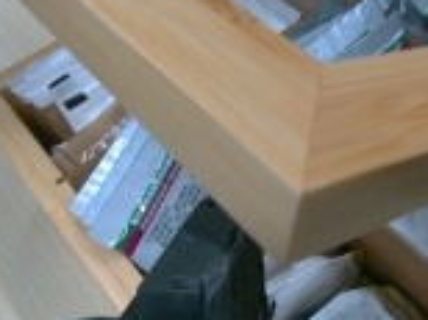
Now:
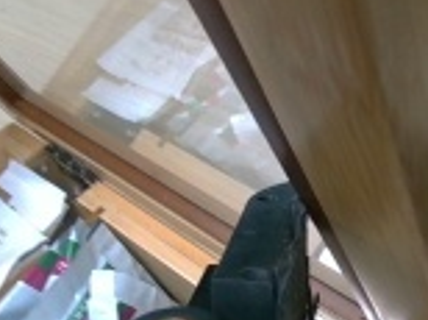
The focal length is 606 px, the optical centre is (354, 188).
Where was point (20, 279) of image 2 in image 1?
out of view
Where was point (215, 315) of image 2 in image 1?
on the gripper
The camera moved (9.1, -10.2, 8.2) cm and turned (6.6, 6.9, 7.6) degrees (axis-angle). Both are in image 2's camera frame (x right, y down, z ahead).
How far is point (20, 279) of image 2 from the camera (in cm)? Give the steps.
Same point in image 1: out of view, so can't triangulate
Estimated depth: about 20.8 cm
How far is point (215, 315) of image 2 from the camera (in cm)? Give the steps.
Same point in image 1: it moves with the camera, so can't triangulate
Estimated depth: about 6.9 cm
